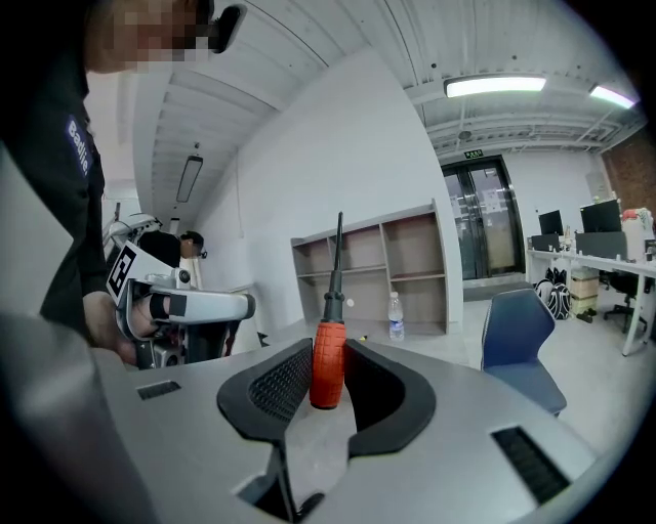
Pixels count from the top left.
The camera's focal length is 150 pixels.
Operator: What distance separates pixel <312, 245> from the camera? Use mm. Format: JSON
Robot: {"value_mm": 1074}
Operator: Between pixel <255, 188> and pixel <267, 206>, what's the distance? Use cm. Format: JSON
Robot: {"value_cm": 31.0}
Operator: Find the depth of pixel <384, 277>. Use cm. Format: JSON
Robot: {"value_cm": 82.7}
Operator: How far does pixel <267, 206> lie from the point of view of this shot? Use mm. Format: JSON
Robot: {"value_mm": 1336}
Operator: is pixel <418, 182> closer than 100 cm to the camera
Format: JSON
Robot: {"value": true}
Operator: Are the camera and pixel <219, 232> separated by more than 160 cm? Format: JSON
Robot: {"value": true}
